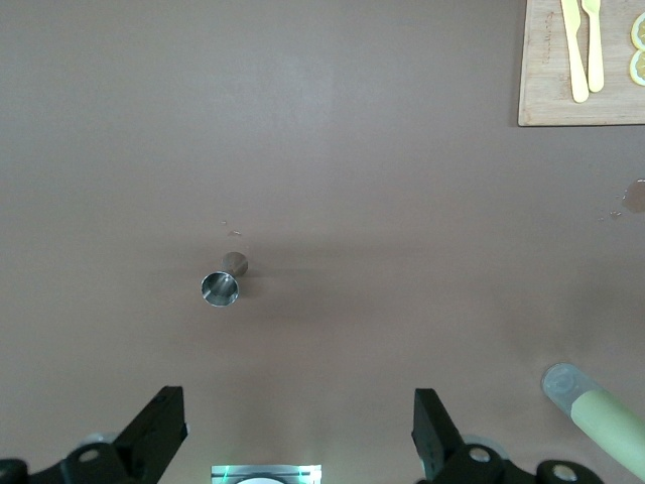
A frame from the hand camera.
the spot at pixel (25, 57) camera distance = 0.52 metres
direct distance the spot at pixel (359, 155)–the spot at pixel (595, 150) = 0.37 metres
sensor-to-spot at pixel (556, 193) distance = 0.61 metres
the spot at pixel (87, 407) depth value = 0.65 metres
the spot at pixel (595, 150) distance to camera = 0.60 metres
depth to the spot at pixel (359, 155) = 0.58 metres
